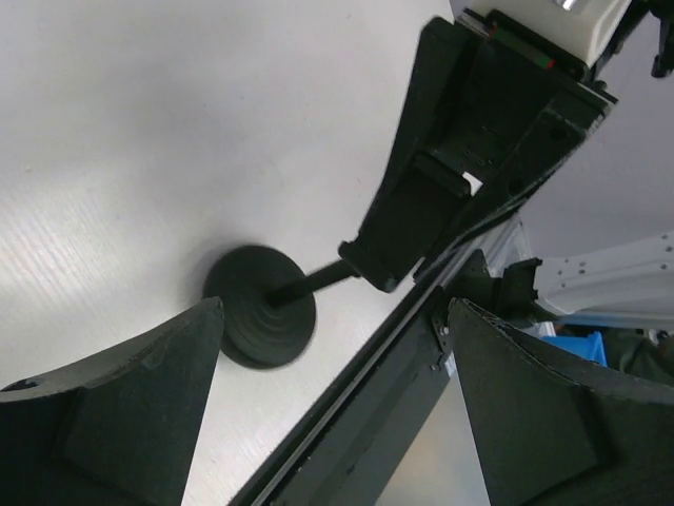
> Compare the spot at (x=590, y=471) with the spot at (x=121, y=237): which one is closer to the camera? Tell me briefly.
It's the spot at (x=590, y=471).
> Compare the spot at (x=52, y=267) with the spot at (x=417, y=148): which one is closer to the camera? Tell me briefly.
It's the spot at (x=417, y=148).
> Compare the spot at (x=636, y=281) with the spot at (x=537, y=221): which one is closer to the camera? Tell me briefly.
It's the spot at (x=636, y=281).
